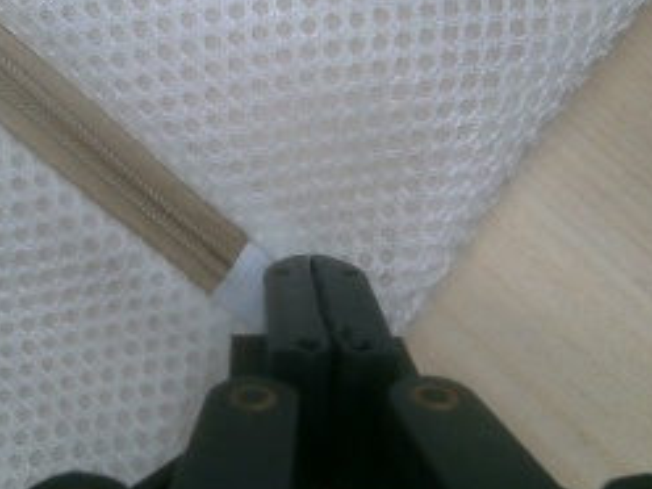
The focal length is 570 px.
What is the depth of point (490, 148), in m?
0.100
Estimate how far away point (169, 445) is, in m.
0.092
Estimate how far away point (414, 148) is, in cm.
9.2
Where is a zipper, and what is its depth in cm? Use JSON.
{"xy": [43, 122], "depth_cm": 11.0}
